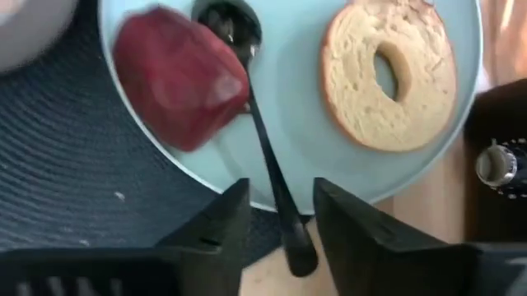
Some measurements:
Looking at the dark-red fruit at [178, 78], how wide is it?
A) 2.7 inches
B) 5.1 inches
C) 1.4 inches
A)
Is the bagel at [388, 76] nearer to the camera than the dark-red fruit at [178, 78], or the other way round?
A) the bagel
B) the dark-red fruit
B)
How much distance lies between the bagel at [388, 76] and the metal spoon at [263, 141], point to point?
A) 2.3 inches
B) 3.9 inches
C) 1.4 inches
B)
